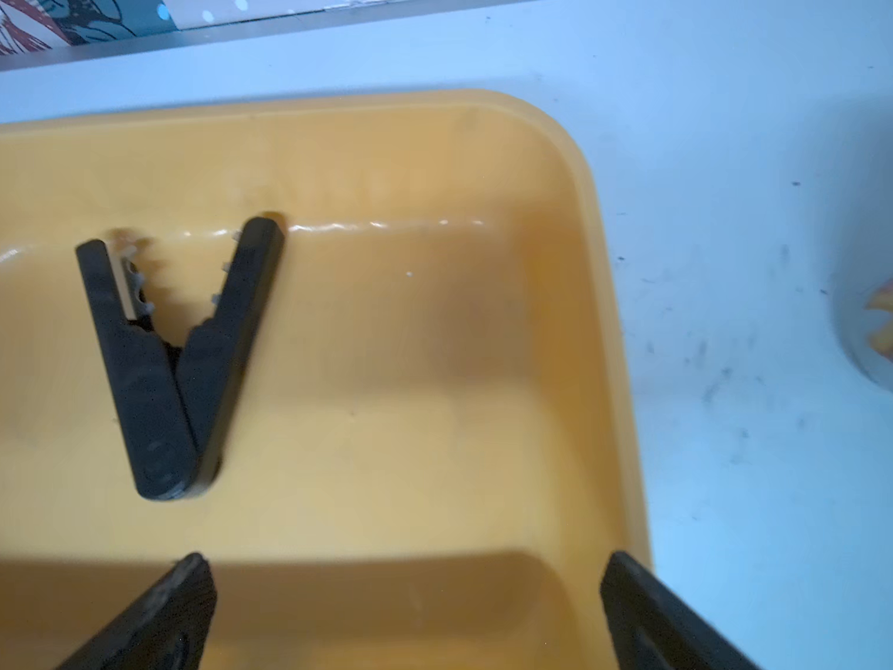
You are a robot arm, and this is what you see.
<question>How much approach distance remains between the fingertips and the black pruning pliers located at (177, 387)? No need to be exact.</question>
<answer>4 in.</answer>
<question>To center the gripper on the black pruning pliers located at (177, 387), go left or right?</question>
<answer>Left.</answer>
